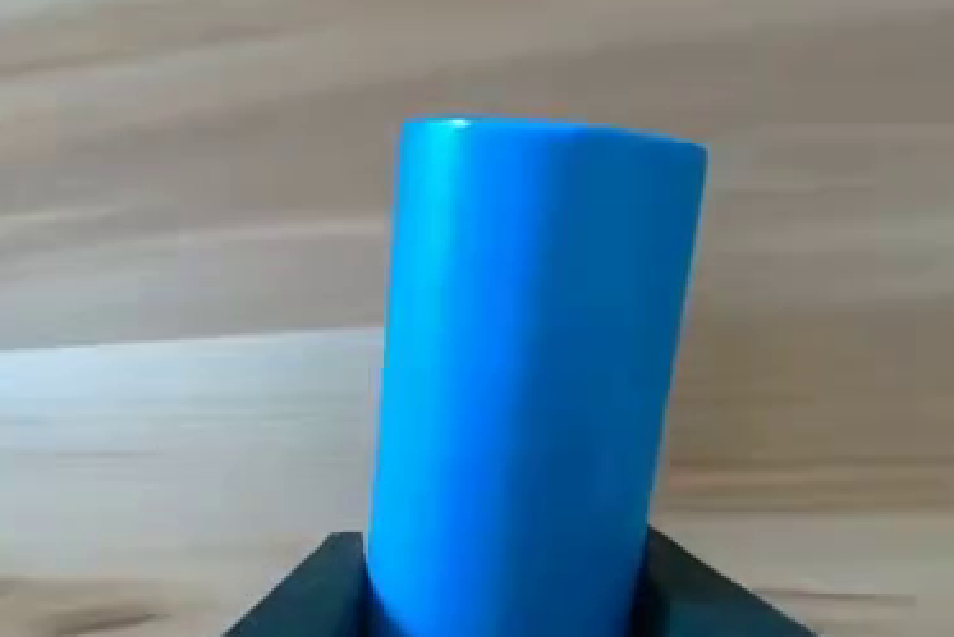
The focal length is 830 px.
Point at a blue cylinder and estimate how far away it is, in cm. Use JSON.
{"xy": [546, 205], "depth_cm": 7.2}
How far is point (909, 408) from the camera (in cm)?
11.4
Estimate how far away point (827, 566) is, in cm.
12.2
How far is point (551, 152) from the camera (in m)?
0.07
